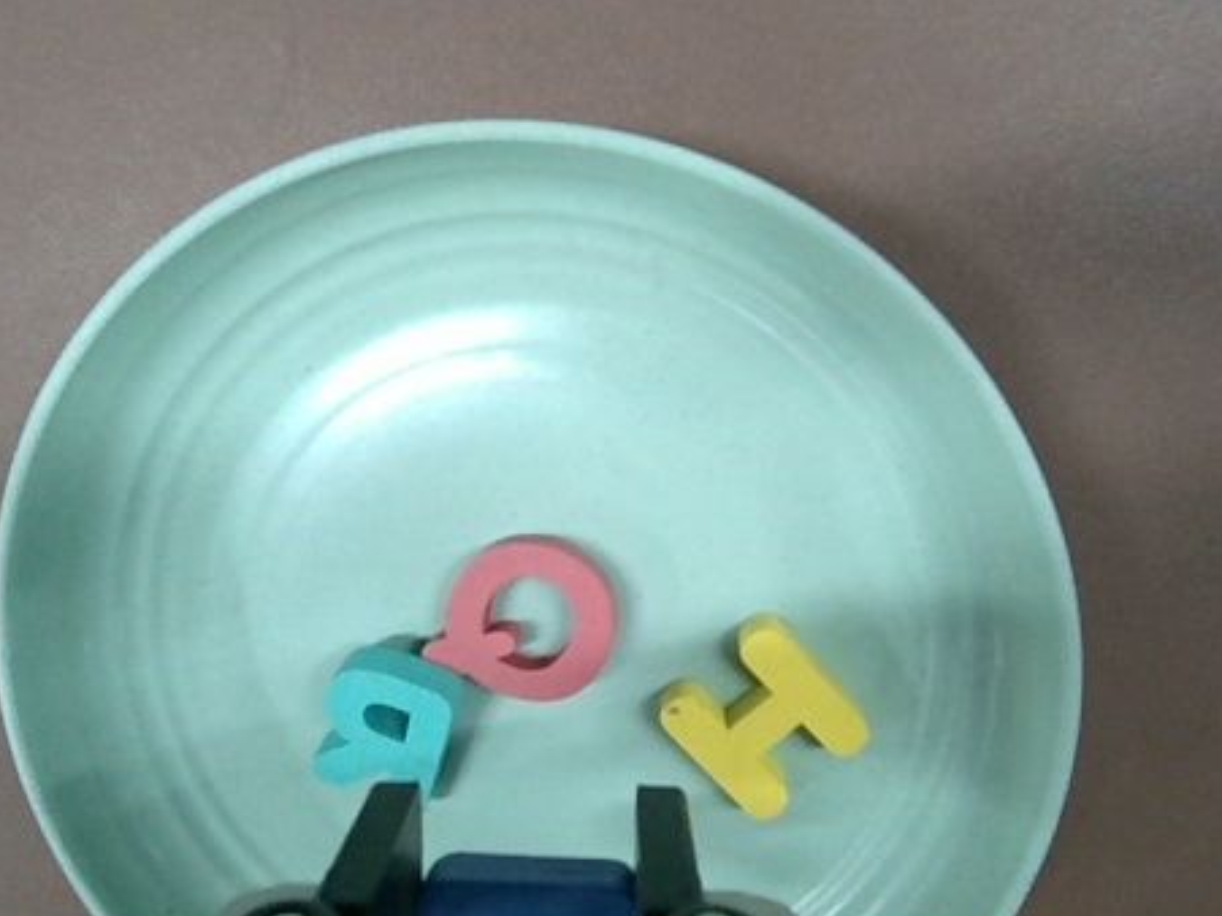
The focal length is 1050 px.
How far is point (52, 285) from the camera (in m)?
0.212
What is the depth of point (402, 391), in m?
0.204
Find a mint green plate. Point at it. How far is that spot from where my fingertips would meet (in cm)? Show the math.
Where the fingertips would meet: pixel (525, 877), depth ≈ 16.4 cm
Mint green plate: pixel (429, 345), depth ≈ 20.1 cm
Forward = object depth − fingertip depth = 20.1 − 16.4 = 3.7 cm
Right of the fingertips ≈ -2.1 cm
Down from the fingertips ≈ -8.8 cm
Straight-line distance = √(forward² + right² + down²) = √(3.7² + (-2.1)² + (-8.8)²) = 9.8 cm
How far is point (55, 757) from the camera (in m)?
0.207
